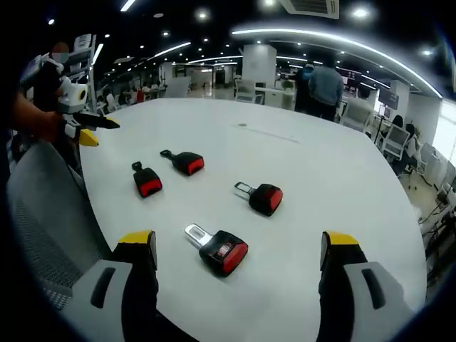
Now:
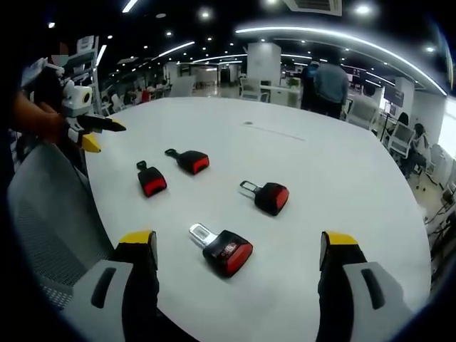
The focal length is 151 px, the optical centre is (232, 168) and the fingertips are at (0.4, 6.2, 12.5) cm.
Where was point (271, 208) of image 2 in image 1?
[265, 209]
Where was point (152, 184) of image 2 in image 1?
[147, 185]
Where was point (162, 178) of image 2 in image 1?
[158, 179]
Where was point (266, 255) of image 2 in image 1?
[262, 255]
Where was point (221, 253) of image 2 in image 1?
[217, 253]
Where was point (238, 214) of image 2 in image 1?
[233, 214]
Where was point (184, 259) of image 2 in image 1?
[182, 259]
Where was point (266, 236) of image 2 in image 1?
[261, 236]
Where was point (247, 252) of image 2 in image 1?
[243, 252]
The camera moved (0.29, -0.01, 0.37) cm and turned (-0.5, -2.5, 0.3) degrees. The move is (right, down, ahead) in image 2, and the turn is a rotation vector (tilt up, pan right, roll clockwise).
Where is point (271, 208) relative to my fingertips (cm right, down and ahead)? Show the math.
Match in image 1: (265, 209)
Lens distortion: small
Corrected for the turn = (265, 209) rotated by (0.5, 2.5, -0.3) degrees = (272, 208)
Shift in x = 272 − 271 = 1 px, too small to triangulate
Depth by eye ≈ 23.5 cm
Right of the camera ≈ 6.2 cm
Down from the camera ≈ 6.5 cm
From the fingertips = (right, down, depth) − fingertips = (6.2, 6.5, 23.5) − (0.4, 6.2, 12.5) = (5.8, 0.3, 11.0) cm
Between the fingers? no
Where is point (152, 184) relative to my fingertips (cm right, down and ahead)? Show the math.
Match in image 1: (147, 185)
Lens distortion: too large to triangulate
Depth by eye ≈ 26.6 cm
Right of the camera ≈ -15.8 cm
Down from the camera ≈ 3.0 cm
From the fingertips = (right, down, depth) − fingertips = (-15.8, 3.0, 26.6) − (0.4, 6.2, 12.5) = (-16.2, -3.2, 14.1) cm
Between the fingers? no
